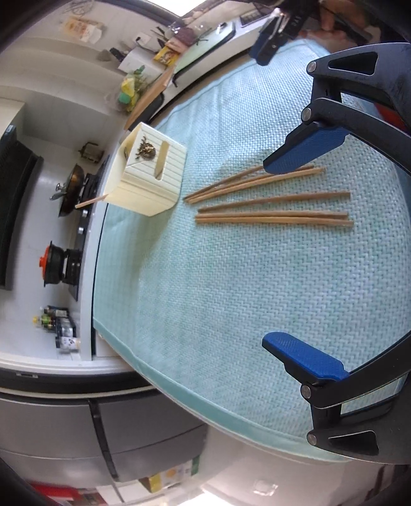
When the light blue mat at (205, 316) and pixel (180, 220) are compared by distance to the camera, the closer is the light blue mat at (205, 316).
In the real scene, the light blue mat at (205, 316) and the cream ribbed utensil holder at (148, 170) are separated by 10 inches, point to point.
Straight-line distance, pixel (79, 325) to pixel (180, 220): 27 inches.
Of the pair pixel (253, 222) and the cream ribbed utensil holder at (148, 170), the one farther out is the cream ribbed utensil holder at (148, 170).
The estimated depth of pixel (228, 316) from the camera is 10 inches.
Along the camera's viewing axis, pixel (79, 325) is 26 inches out.
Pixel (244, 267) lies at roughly 10 inches from the camera.
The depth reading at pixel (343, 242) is 6 inches.
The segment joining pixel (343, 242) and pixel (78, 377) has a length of 35 inches.
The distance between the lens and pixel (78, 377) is 21 inches.
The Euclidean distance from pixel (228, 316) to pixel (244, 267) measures 3 inches.
